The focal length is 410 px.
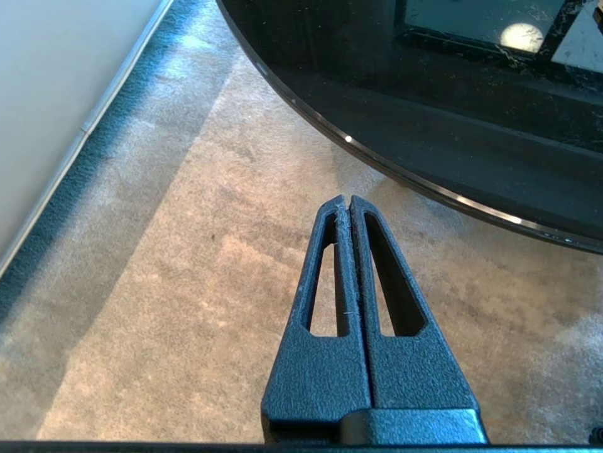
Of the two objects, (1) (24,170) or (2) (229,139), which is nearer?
(1) (24,170)

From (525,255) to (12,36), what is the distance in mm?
844

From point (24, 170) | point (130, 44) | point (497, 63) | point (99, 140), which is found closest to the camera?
point (497, 63)

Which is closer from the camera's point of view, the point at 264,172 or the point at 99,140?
the point at 264,172

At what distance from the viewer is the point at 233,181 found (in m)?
0.81

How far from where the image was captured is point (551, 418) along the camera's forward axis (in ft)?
1.94

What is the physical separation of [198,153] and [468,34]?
0.62 m

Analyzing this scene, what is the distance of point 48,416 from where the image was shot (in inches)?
28.37

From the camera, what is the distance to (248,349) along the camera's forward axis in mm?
696

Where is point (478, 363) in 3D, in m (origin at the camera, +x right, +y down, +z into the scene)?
(0.280, 0.218, 0.632)

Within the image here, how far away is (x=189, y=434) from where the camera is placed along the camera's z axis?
0.65m

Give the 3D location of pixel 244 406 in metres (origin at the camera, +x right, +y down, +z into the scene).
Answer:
(-0.094, 0.296, 0.666)

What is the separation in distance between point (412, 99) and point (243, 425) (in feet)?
1.86

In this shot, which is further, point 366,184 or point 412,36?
point 366,184

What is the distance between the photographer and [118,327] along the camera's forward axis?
2.457 ft

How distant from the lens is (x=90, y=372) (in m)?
0.73

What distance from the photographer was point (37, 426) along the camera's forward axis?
719 mm

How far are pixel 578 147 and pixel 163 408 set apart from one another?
2.272 feet

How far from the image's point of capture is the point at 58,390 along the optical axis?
733 millimetres

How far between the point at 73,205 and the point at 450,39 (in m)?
0.80

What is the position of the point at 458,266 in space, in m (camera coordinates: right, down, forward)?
(0.268, 0.068, 0.686)

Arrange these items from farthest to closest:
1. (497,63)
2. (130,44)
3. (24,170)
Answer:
(130,44)
(24,170)
(497,63)

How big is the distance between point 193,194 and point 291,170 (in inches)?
7.90
